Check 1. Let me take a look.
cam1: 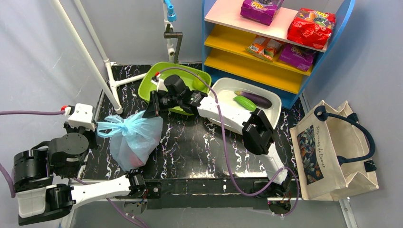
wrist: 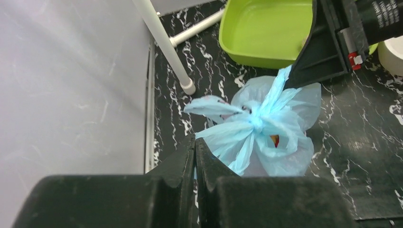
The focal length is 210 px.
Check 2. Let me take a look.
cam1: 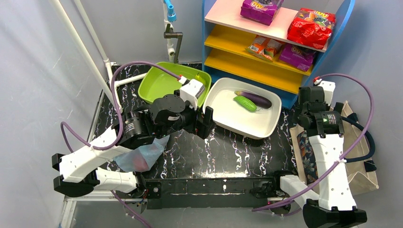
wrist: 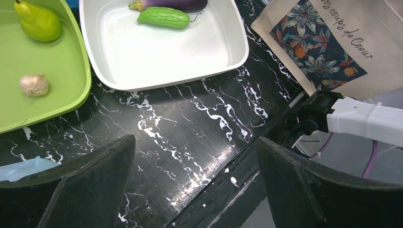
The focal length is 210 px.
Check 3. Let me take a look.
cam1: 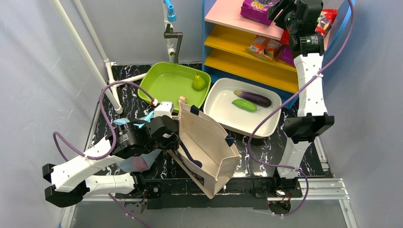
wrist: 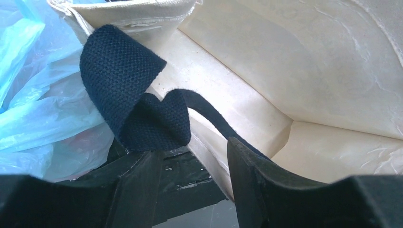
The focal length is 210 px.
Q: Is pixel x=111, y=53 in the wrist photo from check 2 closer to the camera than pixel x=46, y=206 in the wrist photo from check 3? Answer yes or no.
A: no
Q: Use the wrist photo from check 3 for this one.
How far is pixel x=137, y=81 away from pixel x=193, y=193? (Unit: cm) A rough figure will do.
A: approx. 34 centimeters
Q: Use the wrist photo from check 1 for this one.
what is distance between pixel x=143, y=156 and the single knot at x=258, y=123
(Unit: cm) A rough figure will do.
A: approx. 42 centimeters
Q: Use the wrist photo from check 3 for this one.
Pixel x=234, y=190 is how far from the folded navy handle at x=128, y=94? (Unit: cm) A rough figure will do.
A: approx. 8 centimeters
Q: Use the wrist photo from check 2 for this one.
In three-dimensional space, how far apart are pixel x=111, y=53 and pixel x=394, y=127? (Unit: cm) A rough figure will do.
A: approx. 58 centimeters
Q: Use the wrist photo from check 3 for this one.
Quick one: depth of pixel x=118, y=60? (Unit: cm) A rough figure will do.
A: approx. 10 centimeters
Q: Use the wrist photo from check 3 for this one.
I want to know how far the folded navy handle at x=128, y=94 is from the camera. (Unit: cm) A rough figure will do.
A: approx. 10 centimeters
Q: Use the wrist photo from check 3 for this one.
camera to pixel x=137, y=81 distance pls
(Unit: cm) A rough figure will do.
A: approx. 10 centimeters
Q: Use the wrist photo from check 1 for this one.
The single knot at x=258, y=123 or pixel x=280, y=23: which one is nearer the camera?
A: the single knot at x=258, y=123
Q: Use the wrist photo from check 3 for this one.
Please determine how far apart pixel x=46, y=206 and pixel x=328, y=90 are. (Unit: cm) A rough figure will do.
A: approx. 29 centimeters
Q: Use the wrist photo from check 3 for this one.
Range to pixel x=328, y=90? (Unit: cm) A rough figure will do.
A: approx. 25 centimeters
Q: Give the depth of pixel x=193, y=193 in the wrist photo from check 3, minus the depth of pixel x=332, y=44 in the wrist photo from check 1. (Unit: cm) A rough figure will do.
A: 15 centimeters
